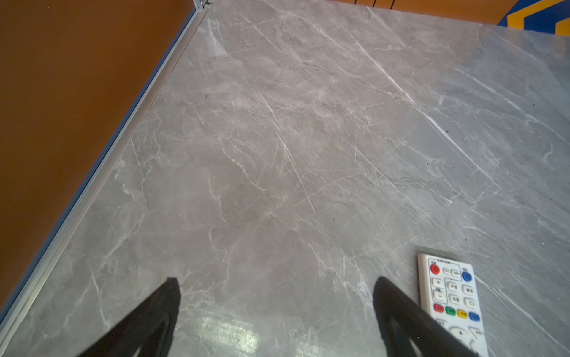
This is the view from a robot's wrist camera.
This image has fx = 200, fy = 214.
Centering the tool tip on the long white plastic remote control calls for a sideways translation of 17.2 centimeters to the right.
Projected onto the approach axis, the distance from the fingertips to the long white plastic remote control comes to 6.7 centimeters.
